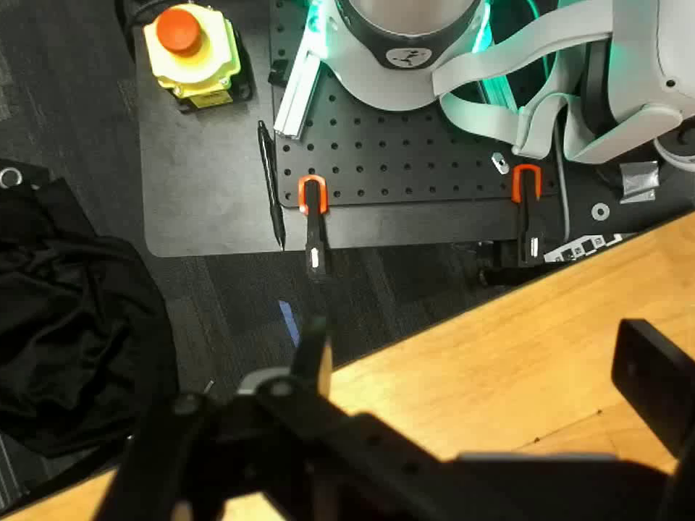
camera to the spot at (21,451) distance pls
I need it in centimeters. roughly 146.2 cm
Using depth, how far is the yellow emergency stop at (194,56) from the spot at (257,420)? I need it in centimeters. roughly 46.1 cm
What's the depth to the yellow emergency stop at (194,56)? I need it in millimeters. roughly 498 mm
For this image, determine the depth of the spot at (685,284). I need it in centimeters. roughly 50.4 cm
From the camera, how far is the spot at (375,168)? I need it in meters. roughly 0.536 m
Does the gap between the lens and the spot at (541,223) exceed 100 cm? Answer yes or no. no
